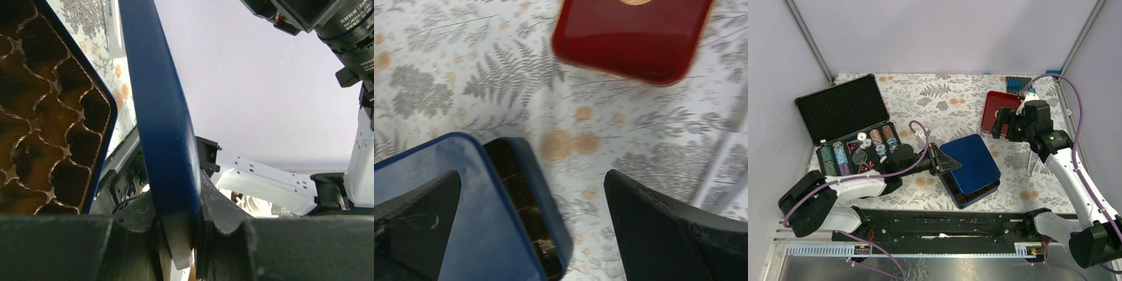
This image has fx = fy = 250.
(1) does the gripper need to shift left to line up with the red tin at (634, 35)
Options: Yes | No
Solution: No
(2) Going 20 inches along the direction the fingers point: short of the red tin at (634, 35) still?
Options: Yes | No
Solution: No
